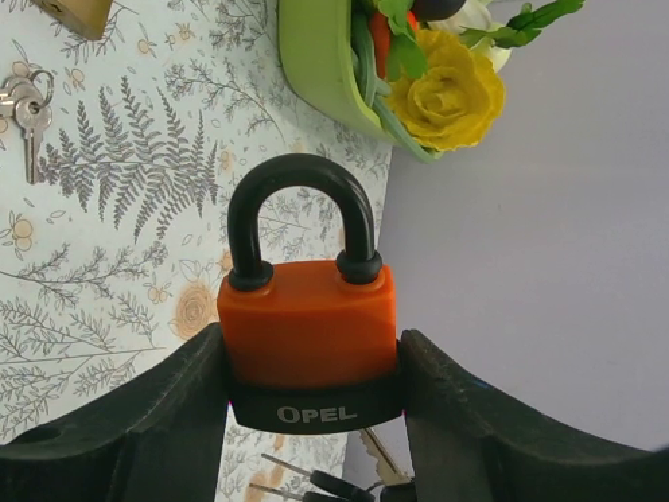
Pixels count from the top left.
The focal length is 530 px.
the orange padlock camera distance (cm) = 12
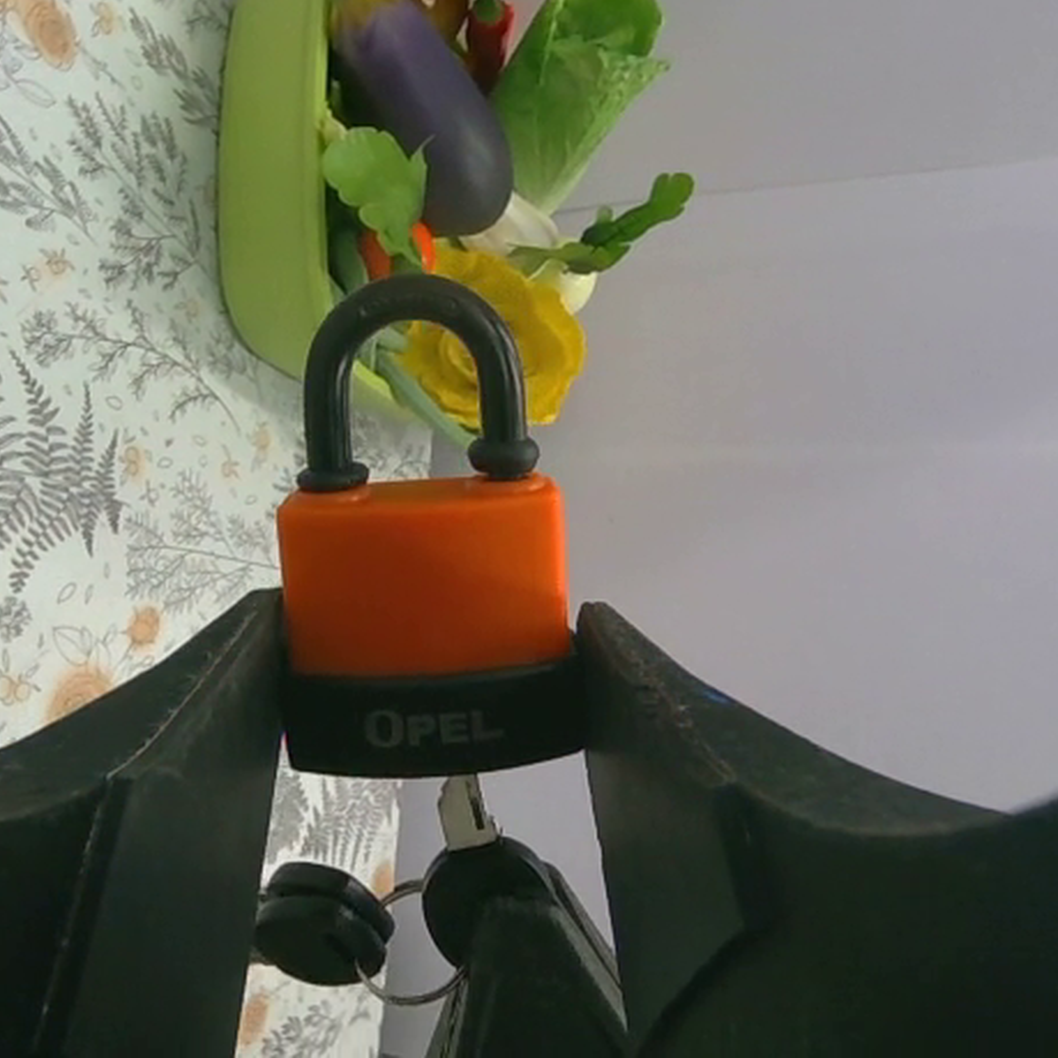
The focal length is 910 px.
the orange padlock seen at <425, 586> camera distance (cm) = 13
